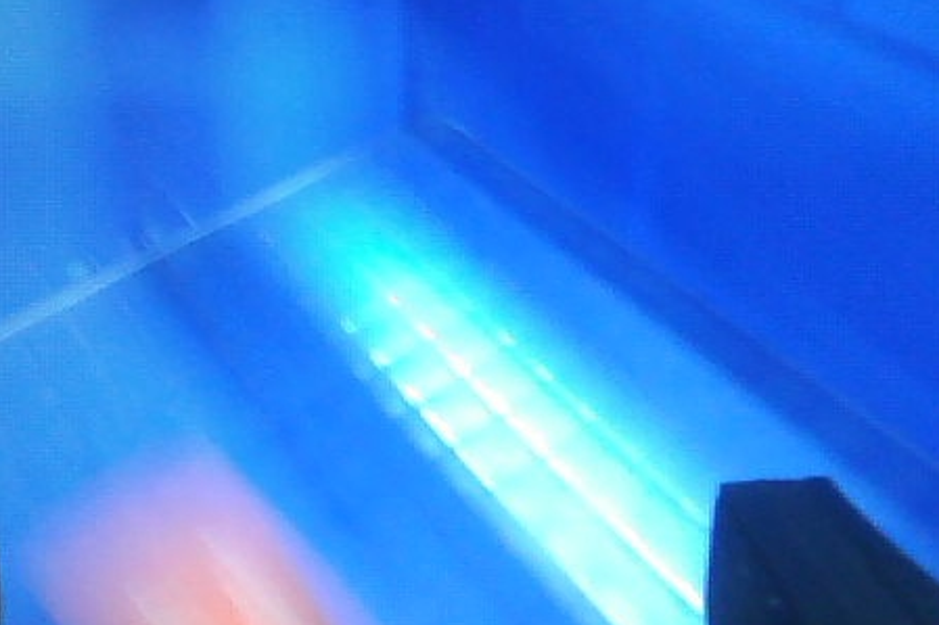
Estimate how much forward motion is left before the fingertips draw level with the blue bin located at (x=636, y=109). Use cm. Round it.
Around 24 centimeters forward.
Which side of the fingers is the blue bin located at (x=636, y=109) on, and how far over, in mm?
Should be 106 millimeters right.
